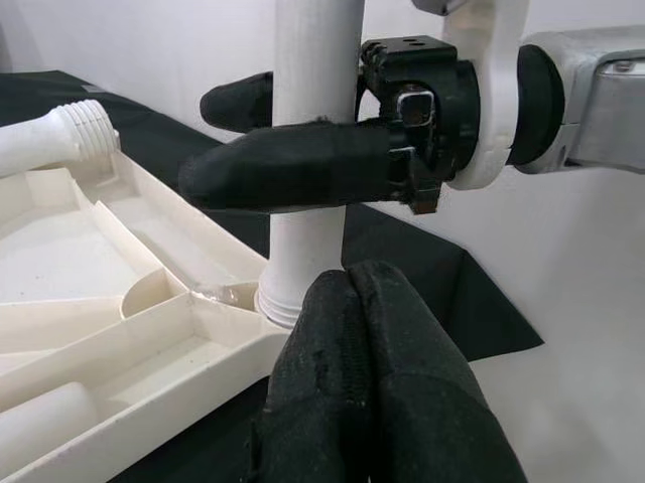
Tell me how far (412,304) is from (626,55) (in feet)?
0.478

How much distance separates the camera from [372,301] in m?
0.075

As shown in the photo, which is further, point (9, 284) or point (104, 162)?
point (104, 162)

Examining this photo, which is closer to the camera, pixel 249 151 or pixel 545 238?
pixel 249 151

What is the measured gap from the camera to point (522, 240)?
36.4cm

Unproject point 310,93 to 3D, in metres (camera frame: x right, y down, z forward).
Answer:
(-0.006, -0.056, 0.155)

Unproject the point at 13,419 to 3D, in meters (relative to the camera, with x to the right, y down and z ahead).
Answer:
(-0.121, 0.069, 0.158)

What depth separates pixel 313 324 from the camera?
0.230 feet

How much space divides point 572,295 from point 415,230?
0.149 metres

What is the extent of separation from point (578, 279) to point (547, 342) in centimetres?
7.6

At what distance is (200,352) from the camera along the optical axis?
23.2 centimetres

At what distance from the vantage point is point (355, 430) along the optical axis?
0.057 metres

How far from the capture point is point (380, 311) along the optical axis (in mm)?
72

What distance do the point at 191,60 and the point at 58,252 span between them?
355mm

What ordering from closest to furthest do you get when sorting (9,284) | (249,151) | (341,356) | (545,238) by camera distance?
(341,356) → (249,151) → (9,284) → (545,238)

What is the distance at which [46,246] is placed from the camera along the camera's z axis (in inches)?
11.65

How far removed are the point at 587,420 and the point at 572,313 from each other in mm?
122

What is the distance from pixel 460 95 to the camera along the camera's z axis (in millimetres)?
142

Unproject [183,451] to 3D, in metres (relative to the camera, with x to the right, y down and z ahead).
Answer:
(-0.067, 0.100, 0.192)

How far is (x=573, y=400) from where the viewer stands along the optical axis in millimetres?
397

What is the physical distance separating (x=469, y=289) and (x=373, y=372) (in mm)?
355

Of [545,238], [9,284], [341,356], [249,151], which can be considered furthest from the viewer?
[545,238]

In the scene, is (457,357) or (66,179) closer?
(457,357)
